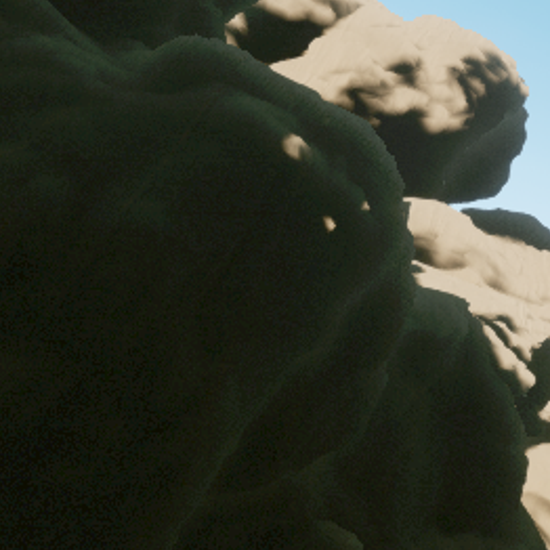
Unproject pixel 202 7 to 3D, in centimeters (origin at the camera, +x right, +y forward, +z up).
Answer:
(-436, 3852, 1616)

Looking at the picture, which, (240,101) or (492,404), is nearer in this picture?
(240,101)

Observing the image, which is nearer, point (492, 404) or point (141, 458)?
point (141, 458)

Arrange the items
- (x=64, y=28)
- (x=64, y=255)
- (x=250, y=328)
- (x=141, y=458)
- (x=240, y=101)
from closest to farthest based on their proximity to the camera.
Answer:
(x=141, y=458) → (x=64, y=255) → (x=250, y=328) → (x=240, y=101) → (x=64, y=28)

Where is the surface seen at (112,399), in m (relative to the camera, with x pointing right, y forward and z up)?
(-3.14, 13.29, -2.32)

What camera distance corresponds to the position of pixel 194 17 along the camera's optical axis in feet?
124

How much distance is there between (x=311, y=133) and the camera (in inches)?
758

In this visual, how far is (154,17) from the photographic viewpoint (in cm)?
2989

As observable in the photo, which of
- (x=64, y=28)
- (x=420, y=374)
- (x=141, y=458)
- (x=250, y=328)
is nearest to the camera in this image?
(x=141, y=458)

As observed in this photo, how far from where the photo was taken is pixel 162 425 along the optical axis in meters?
13.4

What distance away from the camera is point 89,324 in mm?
13733

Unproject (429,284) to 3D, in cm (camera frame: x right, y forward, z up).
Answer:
(897, 3978, -33)

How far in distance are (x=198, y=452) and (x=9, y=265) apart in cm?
541

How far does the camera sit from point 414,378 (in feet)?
96.8

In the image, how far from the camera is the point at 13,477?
12856 millimetres

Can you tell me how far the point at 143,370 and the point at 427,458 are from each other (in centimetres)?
1994

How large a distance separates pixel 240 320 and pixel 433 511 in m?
21.3

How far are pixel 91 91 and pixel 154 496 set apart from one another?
35.0 feet

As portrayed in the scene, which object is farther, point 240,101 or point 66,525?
point 240,101

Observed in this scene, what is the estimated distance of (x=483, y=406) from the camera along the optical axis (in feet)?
106

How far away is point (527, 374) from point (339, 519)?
1648 cm

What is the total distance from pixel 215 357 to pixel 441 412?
19449 millimetres

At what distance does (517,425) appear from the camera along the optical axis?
33390 mm
